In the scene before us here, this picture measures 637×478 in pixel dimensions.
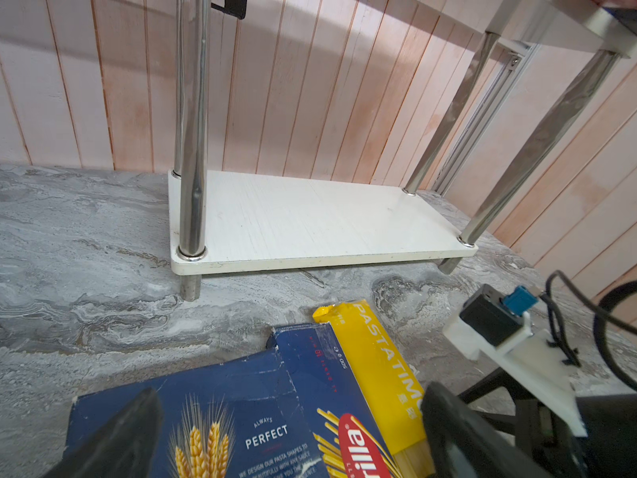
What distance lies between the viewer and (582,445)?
0.182 m

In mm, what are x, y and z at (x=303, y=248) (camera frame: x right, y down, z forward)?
(-20, 11, 325)

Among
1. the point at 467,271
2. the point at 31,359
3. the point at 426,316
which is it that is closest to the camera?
the point at 31,359

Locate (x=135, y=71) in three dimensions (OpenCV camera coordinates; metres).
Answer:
(-0.287, -0.245, 0.395)

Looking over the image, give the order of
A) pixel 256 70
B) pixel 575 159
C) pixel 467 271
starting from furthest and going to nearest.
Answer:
pixel 575 159
pixel 467 271
pixel 256 70

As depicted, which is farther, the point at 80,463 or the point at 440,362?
the point at 440,362

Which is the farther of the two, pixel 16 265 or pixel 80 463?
pixel 16 265

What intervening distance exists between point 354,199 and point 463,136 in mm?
544

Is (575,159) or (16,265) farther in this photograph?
(575,159)

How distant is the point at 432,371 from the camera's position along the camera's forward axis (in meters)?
0.338

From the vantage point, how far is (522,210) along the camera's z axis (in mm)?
736

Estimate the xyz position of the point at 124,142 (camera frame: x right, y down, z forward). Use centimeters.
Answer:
(-33.9, -15.6, 43.6)

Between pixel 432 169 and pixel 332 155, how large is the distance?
1.197 ft

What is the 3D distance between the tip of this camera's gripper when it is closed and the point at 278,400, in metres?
0.103

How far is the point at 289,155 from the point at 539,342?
51.8cm

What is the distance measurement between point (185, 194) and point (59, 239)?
21.3 centimetres

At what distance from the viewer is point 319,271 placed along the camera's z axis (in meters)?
0.401

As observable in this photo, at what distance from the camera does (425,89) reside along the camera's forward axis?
0.669 metres

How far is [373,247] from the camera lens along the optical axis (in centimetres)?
37.6

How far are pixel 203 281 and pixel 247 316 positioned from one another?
0.232 feet

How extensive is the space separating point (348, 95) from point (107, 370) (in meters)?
0.594

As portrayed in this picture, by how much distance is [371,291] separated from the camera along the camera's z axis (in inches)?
16.01

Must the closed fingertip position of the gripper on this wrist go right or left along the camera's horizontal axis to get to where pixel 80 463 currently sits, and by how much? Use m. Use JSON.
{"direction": "left", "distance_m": 0.045}

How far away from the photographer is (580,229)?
0.657 m

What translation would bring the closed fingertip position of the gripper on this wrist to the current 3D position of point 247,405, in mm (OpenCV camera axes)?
(-38, 51, 78)

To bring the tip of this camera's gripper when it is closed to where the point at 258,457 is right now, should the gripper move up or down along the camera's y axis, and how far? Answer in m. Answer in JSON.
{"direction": "down", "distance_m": 0.068}

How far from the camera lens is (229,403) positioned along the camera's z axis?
16.8 cm
